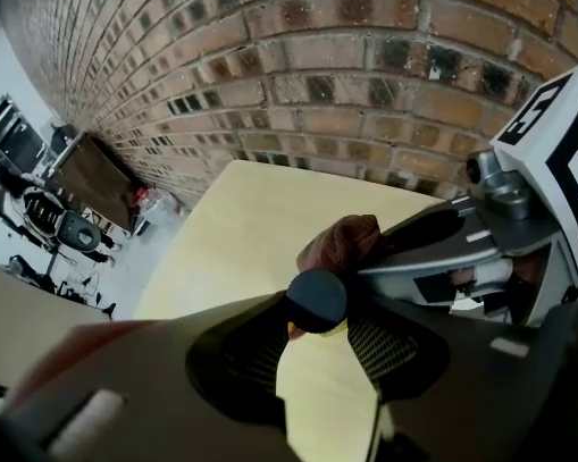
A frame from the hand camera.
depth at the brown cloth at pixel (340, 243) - 4.6 in
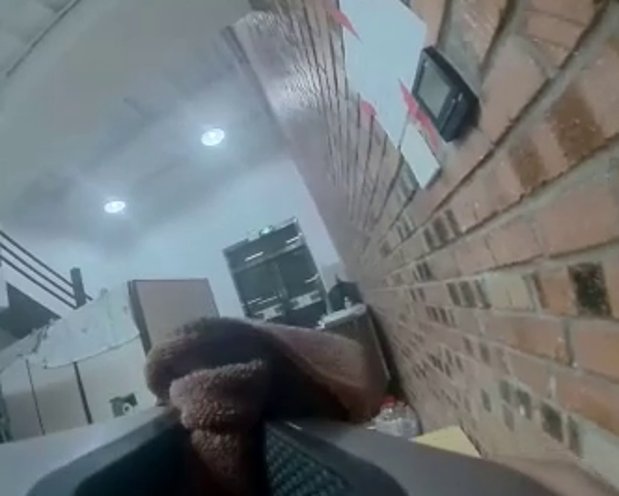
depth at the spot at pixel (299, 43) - 33.4 in
